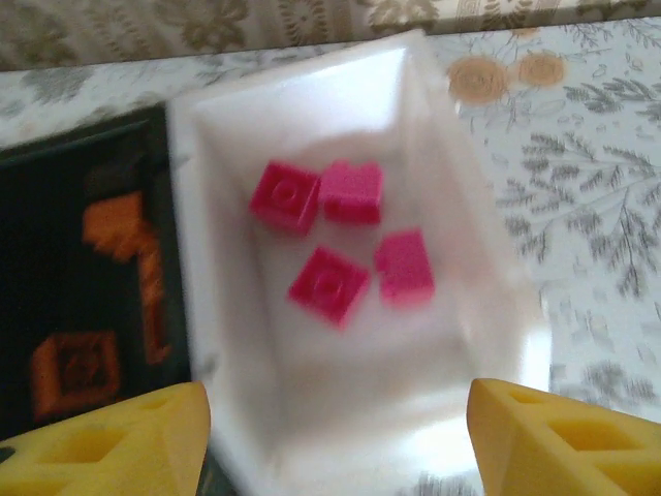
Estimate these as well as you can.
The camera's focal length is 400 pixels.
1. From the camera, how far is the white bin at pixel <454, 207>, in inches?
The depth is 6.7 in.
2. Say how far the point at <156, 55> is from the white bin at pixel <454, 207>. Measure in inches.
About 11.0 in.
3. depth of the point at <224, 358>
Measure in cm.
About 14.2 cm from the camera.
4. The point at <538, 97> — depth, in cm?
Roughly 25.1 cm.
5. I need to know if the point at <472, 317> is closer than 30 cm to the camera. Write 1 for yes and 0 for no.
1
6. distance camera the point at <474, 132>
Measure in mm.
Looks like 248 mm.
